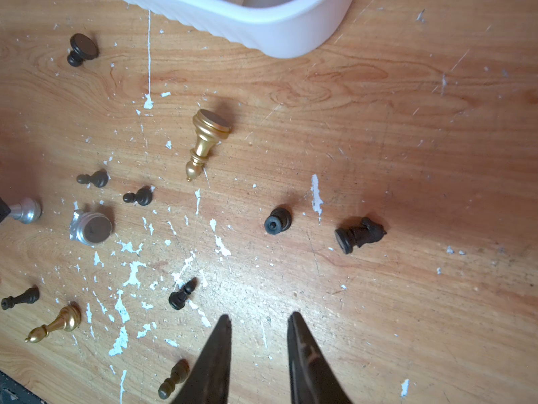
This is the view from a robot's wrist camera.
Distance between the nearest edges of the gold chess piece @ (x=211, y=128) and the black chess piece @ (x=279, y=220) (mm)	63 millimetres
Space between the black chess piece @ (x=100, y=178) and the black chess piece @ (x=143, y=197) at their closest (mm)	47 millimetres
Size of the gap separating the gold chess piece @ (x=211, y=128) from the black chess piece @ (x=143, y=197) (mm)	48 millimetres
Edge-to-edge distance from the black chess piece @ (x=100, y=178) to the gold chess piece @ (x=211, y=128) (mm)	102 millimetres
